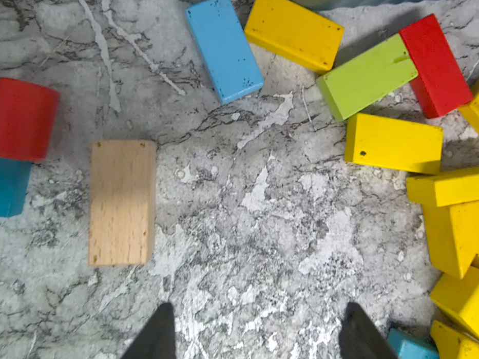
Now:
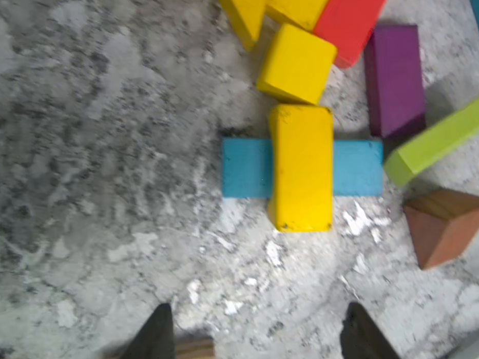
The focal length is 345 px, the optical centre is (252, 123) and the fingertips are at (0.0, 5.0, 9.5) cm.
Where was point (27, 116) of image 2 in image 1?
[255, 251]
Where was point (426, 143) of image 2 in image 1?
out of view
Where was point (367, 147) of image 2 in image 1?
out of view
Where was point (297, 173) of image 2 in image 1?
out of view
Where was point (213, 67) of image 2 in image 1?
[401, 265]
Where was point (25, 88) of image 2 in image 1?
[262, 228]
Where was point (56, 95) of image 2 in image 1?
[282, 242]
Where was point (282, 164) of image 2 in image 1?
out of view
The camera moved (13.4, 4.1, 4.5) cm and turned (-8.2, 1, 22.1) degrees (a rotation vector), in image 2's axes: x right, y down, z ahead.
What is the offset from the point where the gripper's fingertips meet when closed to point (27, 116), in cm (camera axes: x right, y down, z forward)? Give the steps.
Same point in image 1: (255, 251)
Lens distortion: small
Corrected for the turn = (255, 251) rotated by (8.2, -1, -22.1) degrees = (286, 190)
Shift in x = 286 - 27 = 259 px
Pixels from centre = 286 - 252 = 34 px
Depth = (focal length * move right - pixels from centre * move ahead) / shift = (345 * 13.4 - 34 * 4.5) / 259 = (4623 - 153) / 259 = 4470 / 259 = 17.3 cm
Right of the camera = (x - centre x) * depth / focal length = (27 - 252) * 17.3 / 345 = -11.3 cm
Down from the camera = (y - centre y) * depth / focal length = (116 - 123) * 17.3 / 345 = -0.4 cm
From the fingertips = (right, down, depth) - fingertips = (-11.3, -0.4, 17.3) - (0.0, 5.0, 9.5) = (-11.3, -5.4, 7.8) cm
Is that point where the fingertips would close? no
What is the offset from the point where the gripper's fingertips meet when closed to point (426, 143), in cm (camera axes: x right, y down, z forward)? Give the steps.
Same point in image 1: out of view, so can't triangulate
Depth ~ 17.6 cm
Right of the camera = (x - centre x) * depth / focal length = (426 - 252) * 17.6 / 345 = 8.9 cm
Down from the camera = (y - centre y) * depth / focal length = (143 - 123) * 17.6 / 345 = 1.0 cm
From the fingertips = (right, down, depth) - fingertips = (8.9, 1.0, 17.6) - (0.0, 5.0, 9.5) = (8.9, -4.0, 8.1) cm
Is that point where the fingertips would close? no
